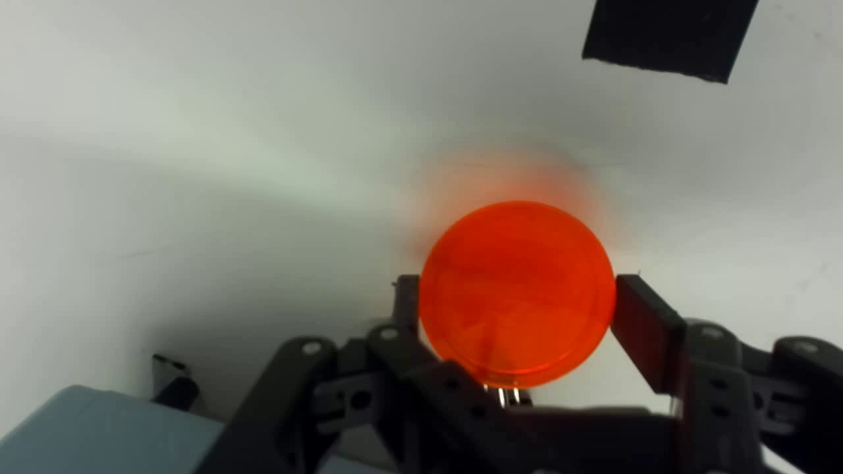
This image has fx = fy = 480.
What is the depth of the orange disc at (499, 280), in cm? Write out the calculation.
Physical span ≈ 6.3 cm
Edges: (441, 236), (593, 351)
Span in pixels = sqrt((593 - 441)^2 + (351 - 236)^2) = 191 px
Depth = focal length * physical span / span in pixels = 480 * 6.3 / 191 = 15.8 cm
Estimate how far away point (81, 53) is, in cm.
18.1
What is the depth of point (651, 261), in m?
0.191
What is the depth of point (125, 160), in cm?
19.5
